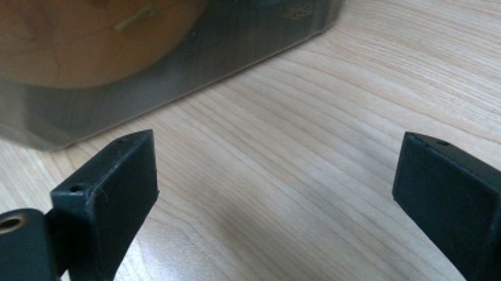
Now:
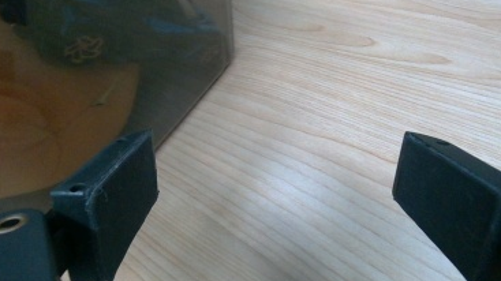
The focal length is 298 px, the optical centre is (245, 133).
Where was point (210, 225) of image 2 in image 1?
[340, 243]
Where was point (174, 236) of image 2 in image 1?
[292, 250]
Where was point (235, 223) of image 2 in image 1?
[373, 244]
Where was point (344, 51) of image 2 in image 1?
out of view
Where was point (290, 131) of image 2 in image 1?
[440, 125]
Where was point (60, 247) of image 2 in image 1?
on the gripper
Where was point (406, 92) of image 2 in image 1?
out of view
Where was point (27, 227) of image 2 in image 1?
on the gripper
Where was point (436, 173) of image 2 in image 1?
on the gripper
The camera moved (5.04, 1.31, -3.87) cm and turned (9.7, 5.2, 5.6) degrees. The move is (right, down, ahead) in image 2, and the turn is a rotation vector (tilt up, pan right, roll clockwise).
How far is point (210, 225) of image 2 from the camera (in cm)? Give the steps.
In image 1: (340, 243)
Lens distortion: small
Without the rotation = (340, 243) rotated by (-9.7, -5.2, -5.6) degrees = (330, 291)
Parallax in x = 330 − 210 = 120 px
Pixels from centre = 330 − 245 = 85 px
Depth = (focal length × move right − pixels from centre × move ahead) / parallax = (298 × 5.04 − 85 × (-3.87)) / 120 = (1501.92 − (-328.95)) / 120 = 1830.87 / 120 = 15.3 cm
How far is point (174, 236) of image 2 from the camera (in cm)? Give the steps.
In image 1: (292, 250)
Lens distortion: small
Without the rotation = (292, 250) rotated by (-9.7, -5.2, -5.6) degrees = (282, 307)
Parallax in x = 282 − 174 = 108 px
Pixels from centre = 282 − 245 = 37 px
Depth = (focal length × move right − pixels from centre × move ahead) / parallax = (298 × 5.04 − 37 × (-3.87)) / 108 = (1501.92 − (-143.19)) / 108 = 1645.11 / 108 = 15.2 cm
